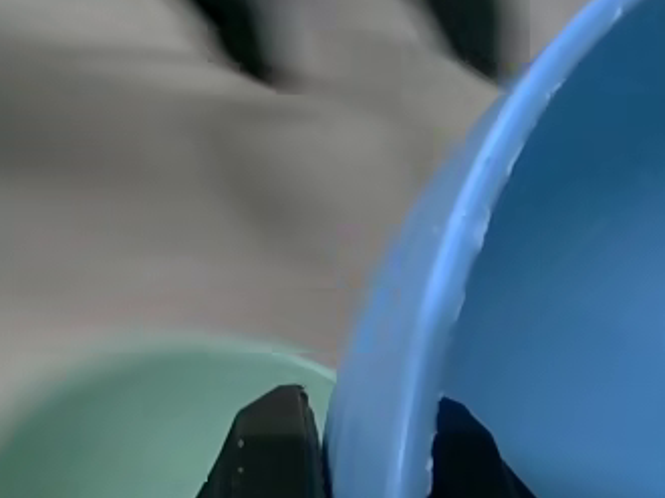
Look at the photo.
> Estimate how far from the lens the spot at pixel <645, 357> is.
around 13.0 centimetres
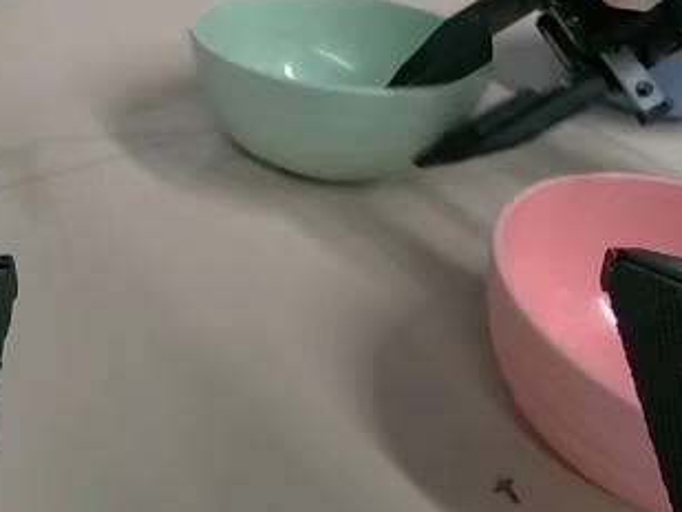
> Estimate how far from the lens the spot at pixel <665, 239> is.
around 31.8 centimetres
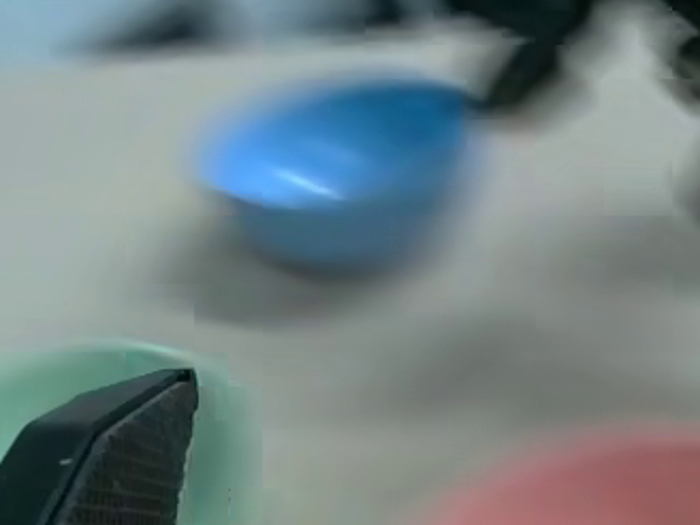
> Estimate how far from the lens the spot at pixel <144, 483> is.
around 8.4 centimetres
